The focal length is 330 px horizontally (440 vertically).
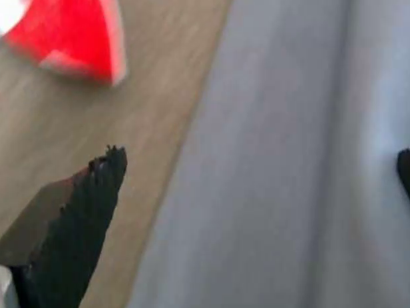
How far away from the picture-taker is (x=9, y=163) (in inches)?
8.63

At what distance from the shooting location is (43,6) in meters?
0.22

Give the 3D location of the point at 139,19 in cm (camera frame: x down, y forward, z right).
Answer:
(-8.5, 28.0, -5.4)

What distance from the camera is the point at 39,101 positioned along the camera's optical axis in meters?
0.23

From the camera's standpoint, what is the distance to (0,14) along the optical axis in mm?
217

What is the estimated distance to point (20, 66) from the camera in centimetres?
22.9

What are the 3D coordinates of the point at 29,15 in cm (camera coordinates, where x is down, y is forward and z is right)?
(-6.7, 21.9, -11.1)

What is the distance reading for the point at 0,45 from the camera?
22.3 centimetres

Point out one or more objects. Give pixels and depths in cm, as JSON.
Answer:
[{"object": "wrapper", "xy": [63, 6], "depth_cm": 22.4}]

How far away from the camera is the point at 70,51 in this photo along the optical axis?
231 mm

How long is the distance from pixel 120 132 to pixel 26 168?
0.07 metres

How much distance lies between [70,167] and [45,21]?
0.246 ft

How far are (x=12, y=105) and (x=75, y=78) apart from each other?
44 mm

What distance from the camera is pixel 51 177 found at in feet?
0.77
